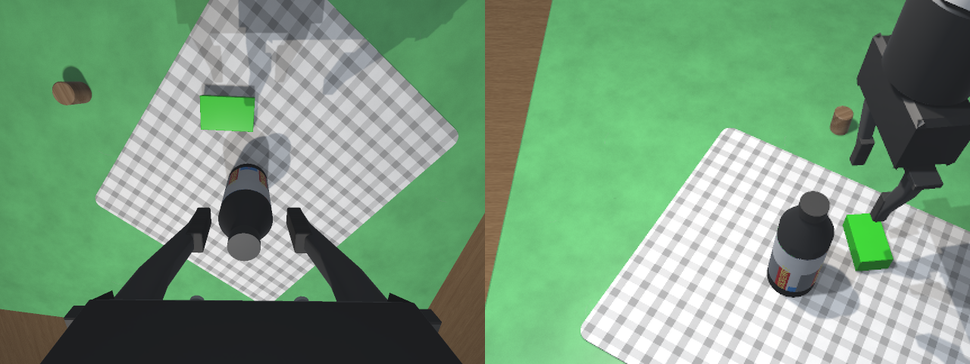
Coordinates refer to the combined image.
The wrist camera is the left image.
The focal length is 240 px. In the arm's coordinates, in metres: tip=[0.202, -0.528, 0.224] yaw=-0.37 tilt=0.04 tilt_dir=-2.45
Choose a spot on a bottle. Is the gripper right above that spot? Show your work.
Bottle: at (245, 212)
Spot straight below the gripper: (251, 151)
Error right in the image ≈ -0.004 m
Error up in the image ≈ -0.026 m
Image right, in the arm's axes = (cos(yaw), sin(yaw)) = (cos(-0.37), sin(-0.37)) = (0.932, -0.362)
Image up, in the arm's axes = (-sin(yaw), cos(yaw)) = (0.362, 0.932)
Move = error right · image right + error up · image up = -0.004 · (0.932, -0.362) + (-0.026) · (0.362, 0.932) = (-0.013, -0.023) m
New position = tip + move = (0.202, -0.528) + (-0.013, -0.023) = (0.189, -0.551) m
Length of the move = √((-0.013)² + (-0.023)²) = 0.026 m
Lined up (within 0.02 m)? 0.026 ≥ 0.02, so no
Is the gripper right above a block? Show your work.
Block: at (226, 113)
Spot straight below the gripper: (251, 151)
Error right in the image ≈ -0.029 m
Error up in the image ≈ 0.055 m
Image right, in the arm's axes = (cos(yaw), sin(yaw)) = (cos(-0.37), sin(-0.37)) = (0.932, -0.362)
Image up, in the arm's axes = (-sin(yaw), cos(yaw)) = (0.362, 0.932)
Move = error right · image right + error up · image up = -0.029 · (0.932, -0.362) + 0.055 · (0.362, 0.932) = (-0.007, 0.062) m
New position = tip + move = (0.202, -0.528) + (-0.007, 0.062) = (0.195, -0.466) m
Length of the move = √((-0.007)² + 0.062²) = 0.062 m
Lined up (within 0.02 m)? 0.062 ≥ 0.02, so no
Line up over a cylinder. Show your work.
Cylinder: at (71, 92)
Spot straight below the gripper: (251, 151)
Error right in the image ≈ -0.211 m
Error up in the image ≈ 0.081 m
Image right, in the arm's axes = (cos(yaw), sin(yaw)) = (cos(-0.37), sin(-0.37)) = (0.932, -0.362)
Image up, in the arm's axes = (-sin(yaw), cos(yaw)) = (0.362, 0.932)
Move = error right · image right + error up · image up = -0.211 · (0.932, -0.362) + 0.081 · (0.362, 0.932) = (-0.167, 0.152) m
New position = tip + move = (0.202, -0.528) + (-0.167, 0.152) = (0.035, -0.376) m
Length of the move = √((-0.167)² + 0.152²) = 0.226 m
Already lined up (within 0.02 m)? 0.226 ≥ 0.02, so no
